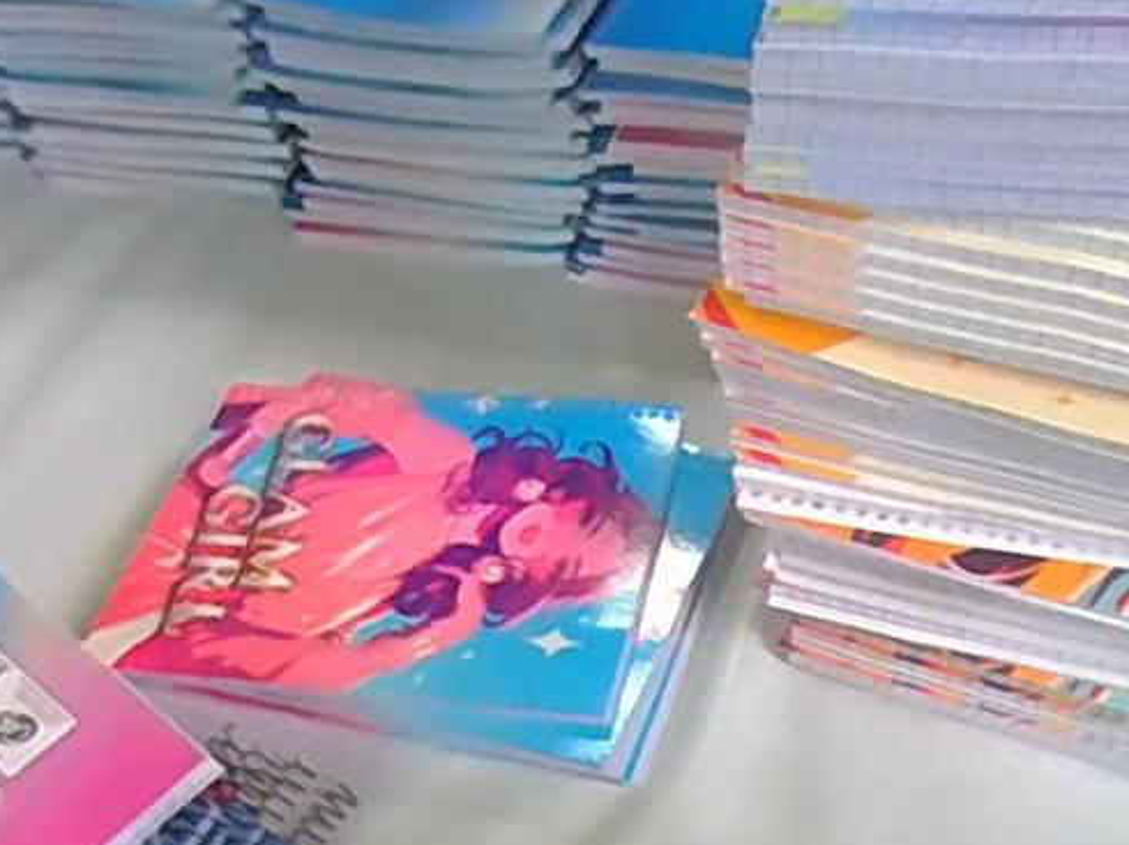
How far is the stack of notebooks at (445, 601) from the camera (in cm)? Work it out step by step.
Edges: (155, 510), (692, 618)
Real size: about 21.1 cm
Apparent size = sqrt((692 - 155)^2 + (618 - 510)^2) = 548 px
Focal length: about 1330 px
Distance = focal length * real size / apparent size = 1330 * 21.1 / 548 = 51.2 cm
